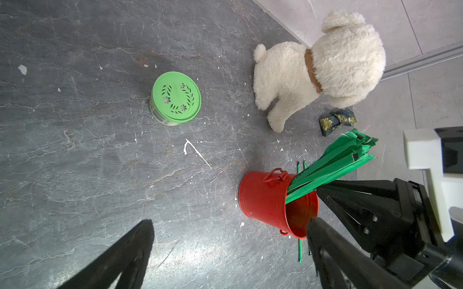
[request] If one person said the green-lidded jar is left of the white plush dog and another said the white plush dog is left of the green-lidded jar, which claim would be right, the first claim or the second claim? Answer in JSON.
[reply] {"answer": "the first claim"}
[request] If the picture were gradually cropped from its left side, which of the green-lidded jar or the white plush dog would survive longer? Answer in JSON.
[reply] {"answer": "the white plush dog"}
